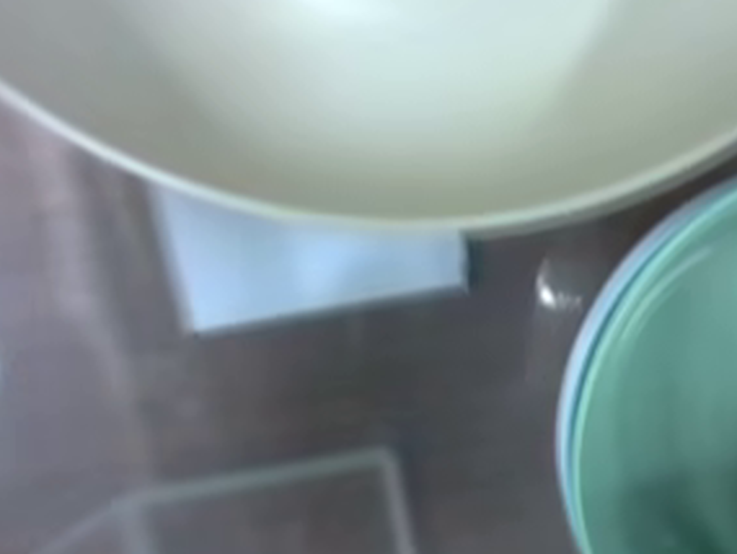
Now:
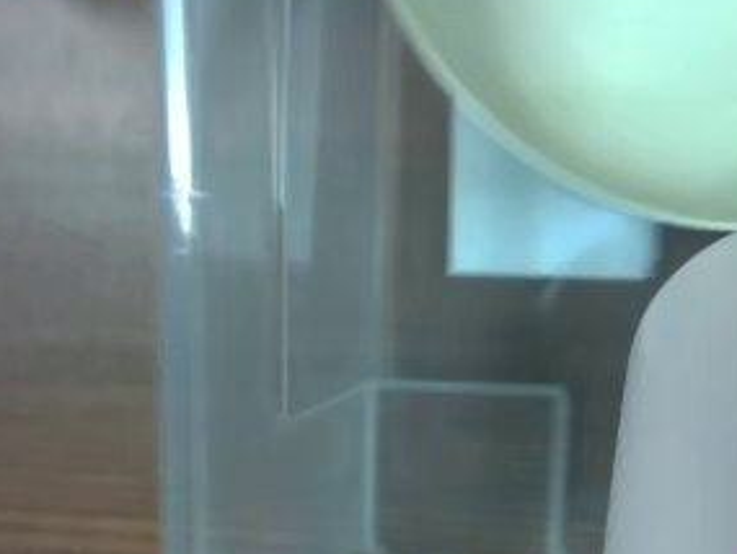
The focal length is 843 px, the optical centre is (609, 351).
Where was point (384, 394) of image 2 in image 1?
[150, 510]
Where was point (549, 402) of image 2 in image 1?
[375, 472]
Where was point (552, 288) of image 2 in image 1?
[353, 324]
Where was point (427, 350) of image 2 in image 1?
[195, 439]
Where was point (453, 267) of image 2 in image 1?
[198, 324]
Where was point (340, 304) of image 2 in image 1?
[57, 403]
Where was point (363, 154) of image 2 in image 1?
[28, 193]
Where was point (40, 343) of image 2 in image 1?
out of view
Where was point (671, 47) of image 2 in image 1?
out of view
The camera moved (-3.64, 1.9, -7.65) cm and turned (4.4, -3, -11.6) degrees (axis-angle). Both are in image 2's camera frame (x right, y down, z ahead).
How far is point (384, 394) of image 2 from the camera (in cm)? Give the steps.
Same point in image 1: (150, 510)
Lens distortion: small
Without the rotation = (150, 510) rotated by (-4.4, 3, 11.6) degrees = (171, 482)
Disparity in x = 171 − 384 = -213 px
Pixels from centre = 171 − 609 = -438 px
Depth = (focal length × move right − pixels from centre × move ahead) / disparity = (843 × (-3.64) − (-438) × (-7.65)) / (-213) = (-3068.52 − 3350.7) / (-213) = -6419.22 / (-213) = 30.1 cm
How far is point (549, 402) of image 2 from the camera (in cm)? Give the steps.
Same point in image 1: (375, 472)
Lens distortion: small
Without the rotation = (375, 472) rotated by (-4.4, 3, 11.6) degrees = (393, 491)
Disparity in x = 393 − 549 = -156 px
Pixels from centre = 393 − 609 = -216 px
Depth = (focal length × move right − pixels from centre × move ahead) / disparity = (843 × (-3.64) − (-216) × (-7.65)) / (-156) = (-3068.52 − 1652.4) / (-156) = -4720.92 / (-156) = 30.3 cm
